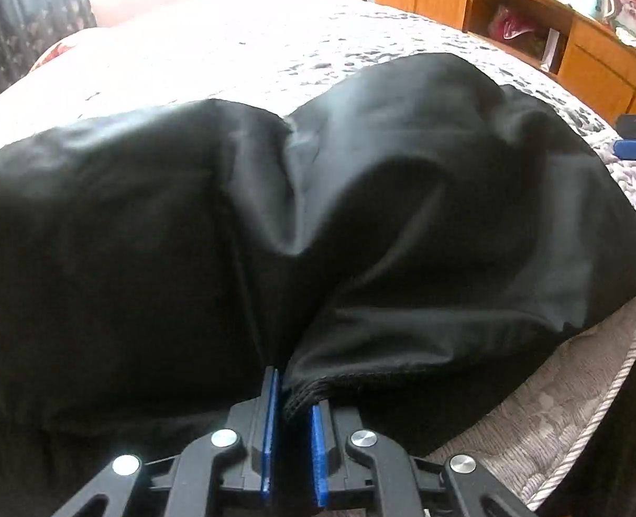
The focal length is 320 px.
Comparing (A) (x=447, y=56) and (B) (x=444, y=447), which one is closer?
(B) (x=444, y=447)

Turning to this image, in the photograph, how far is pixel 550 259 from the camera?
127mm

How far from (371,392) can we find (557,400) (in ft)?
0.36

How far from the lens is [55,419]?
0.09 metres

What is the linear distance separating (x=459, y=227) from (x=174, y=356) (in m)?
0.12

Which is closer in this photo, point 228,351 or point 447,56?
point 228,351

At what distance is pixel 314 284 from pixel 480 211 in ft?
0.25

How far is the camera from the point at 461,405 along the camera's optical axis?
0.12 m

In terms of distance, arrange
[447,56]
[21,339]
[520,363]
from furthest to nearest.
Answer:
[447,56] → [520,363] → [21,339]

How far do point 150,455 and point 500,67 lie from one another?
22.50 inches

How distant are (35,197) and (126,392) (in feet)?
0.31

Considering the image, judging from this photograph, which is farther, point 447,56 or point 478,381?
point 447,56

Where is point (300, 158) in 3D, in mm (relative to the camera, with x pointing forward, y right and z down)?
(148, -7, -48)

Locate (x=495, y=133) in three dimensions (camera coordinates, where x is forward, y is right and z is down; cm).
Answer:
(13.3, 8.7, -6.3)

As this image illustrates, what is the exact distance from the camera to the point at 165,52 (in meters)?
0.39

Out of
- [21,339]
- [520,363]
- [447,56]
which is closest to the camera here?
[21,339]

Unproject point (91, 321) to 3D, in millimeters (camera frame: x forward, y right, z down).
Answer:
(102, -89, 23)

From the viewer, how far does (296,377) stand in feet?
0.34

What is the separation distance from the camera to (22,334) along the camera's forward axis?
0.09 m

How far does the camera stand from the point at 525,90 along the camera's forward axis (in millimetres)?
316

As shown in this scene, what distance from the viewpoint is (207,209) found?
0.12 m

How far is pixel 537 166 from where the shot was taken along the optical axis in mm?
143

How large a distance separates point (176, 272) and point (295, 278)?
46mm
